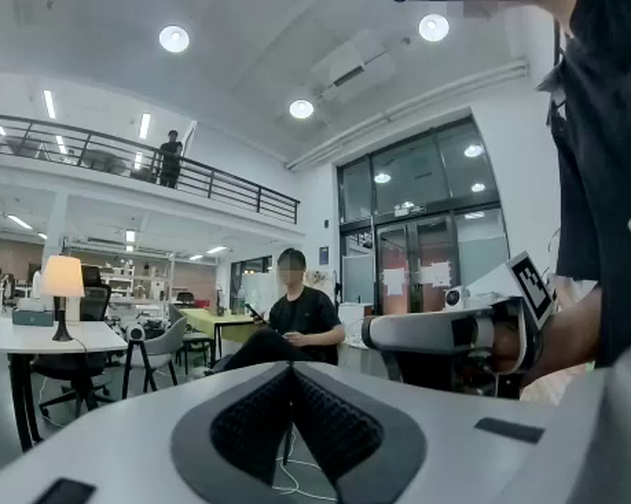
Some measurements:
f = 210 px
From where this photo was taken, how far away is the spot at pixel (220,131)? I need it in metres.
4.21
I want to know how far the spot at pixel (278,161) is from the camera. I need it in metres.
5.57
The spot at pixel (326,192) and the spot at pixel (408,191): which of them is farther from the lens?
spot at pixel (326,192)
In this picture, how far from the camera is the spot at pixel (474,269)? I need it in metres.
3.24
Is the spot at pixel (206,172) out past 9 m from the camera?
no
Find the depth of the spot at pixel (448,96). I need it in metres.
3.34
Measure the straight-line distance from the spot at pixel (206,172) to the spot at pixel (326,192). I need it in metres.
2.87
